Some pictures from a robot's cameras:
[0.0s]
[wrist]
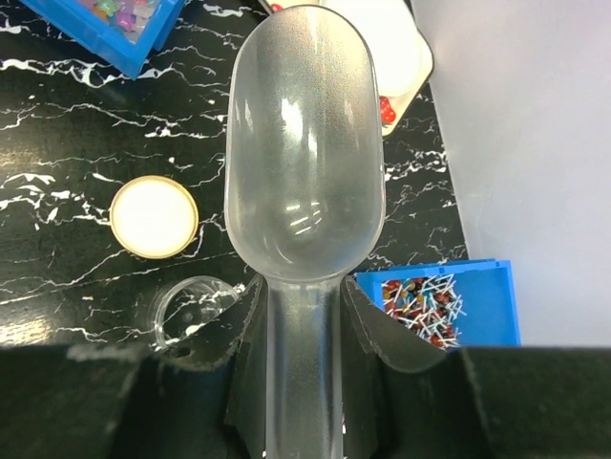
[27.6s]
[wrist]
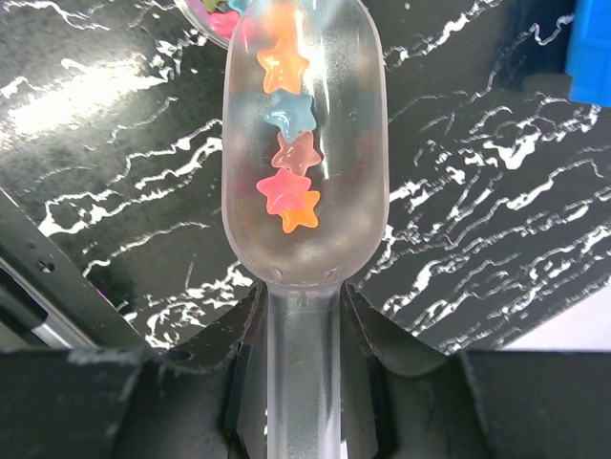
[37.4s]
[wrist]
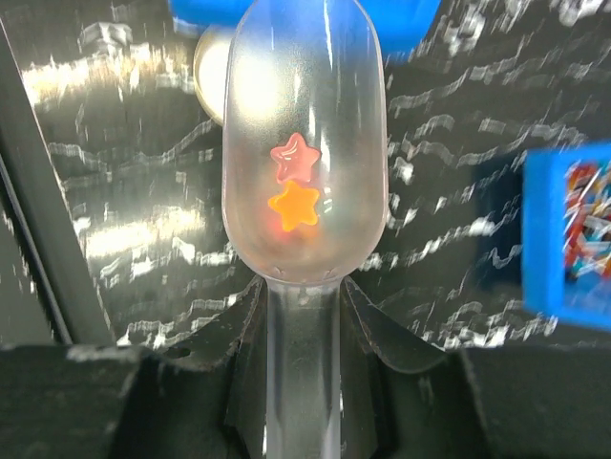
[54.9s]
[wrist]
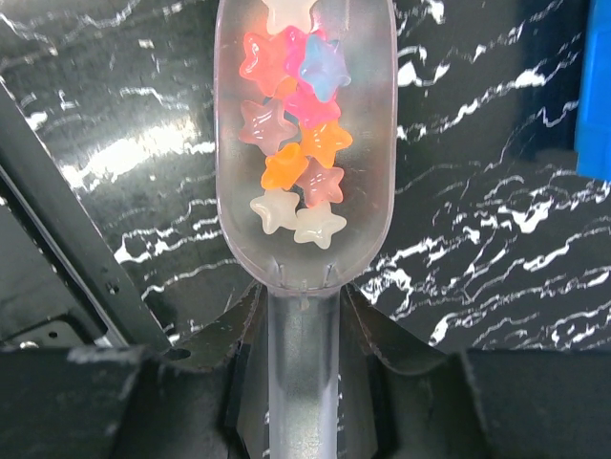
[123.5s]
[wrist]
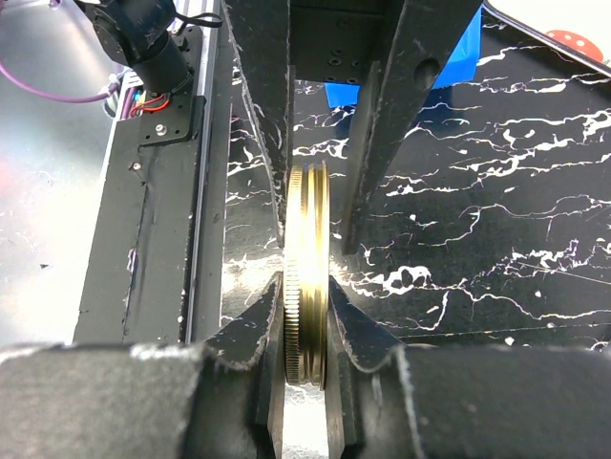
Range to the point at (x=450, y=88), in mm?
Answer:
418
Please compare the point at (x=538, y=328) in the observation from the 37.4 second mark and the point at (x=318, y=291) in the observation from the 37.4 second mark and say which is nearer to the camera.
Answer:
point at (x=318, y=291) in the observation from the 37.4 second mark
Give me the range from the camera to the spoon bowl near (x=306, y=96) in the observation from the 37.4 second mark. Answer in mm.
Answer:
116
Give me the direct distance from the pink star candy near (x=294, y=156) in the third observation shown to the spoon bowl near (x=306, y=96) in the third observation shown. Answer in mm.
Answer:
19
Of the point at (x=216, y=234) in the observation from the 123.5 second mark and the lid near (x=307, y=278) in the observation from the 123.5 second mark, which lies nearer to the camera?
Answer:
lid near (x=307, y=278) in the observation from the 123.5 second mark
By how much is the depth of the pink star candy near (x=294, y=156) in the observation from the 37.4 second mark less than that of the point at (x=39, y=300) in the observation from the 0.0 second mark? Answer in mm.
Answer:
211
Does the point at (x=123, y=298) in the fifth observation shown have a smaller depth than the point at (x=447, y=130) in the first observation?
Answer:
yes
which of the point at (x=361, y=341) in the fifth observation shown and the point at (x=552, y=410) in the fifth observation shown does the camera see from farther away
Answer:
point at (x=361, y=341) in the fifth observation shown
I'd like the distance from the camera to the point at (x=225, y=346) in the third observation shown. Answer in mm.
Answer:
79
